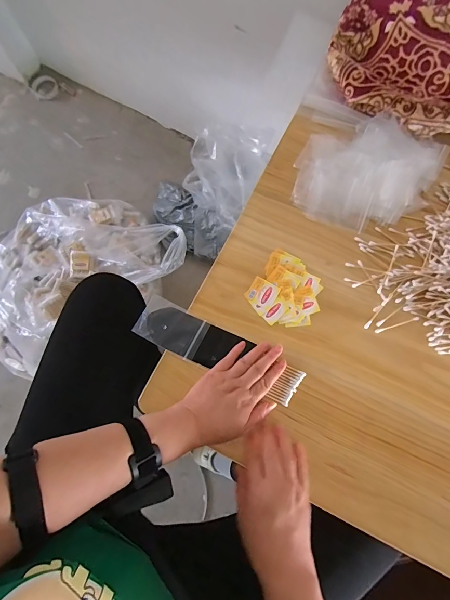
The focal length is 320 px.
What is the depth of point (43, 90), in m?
1.242
